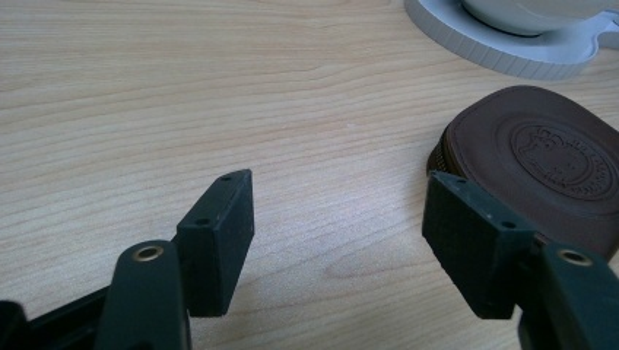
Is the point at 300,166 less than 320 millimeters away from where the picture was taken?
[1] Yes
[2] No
[1] Yes
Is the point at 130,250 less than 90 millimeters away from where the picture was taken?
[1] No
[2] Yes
[2] Yes
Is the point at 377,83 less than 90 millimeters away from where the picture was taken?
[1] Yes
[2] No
[2] No
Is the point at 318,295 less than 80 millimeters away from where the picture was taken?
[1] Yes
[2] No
[2] No
